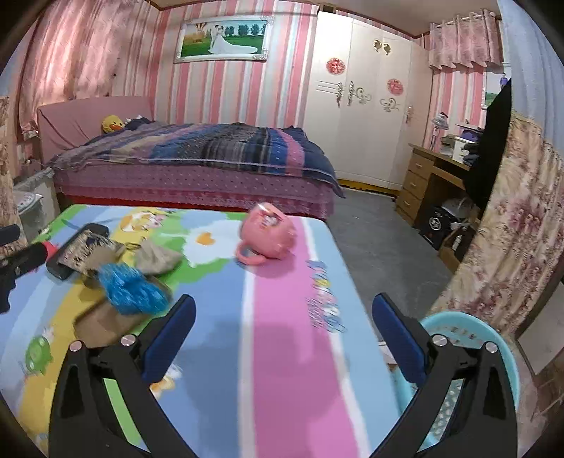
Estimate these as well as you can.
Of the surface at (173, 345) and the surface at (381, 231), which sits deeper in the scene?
surface at (381, 231)
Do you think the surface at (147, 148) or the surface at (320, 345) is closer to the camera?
surface at (320, 345)
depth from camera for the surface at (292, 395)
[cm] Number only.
16.8
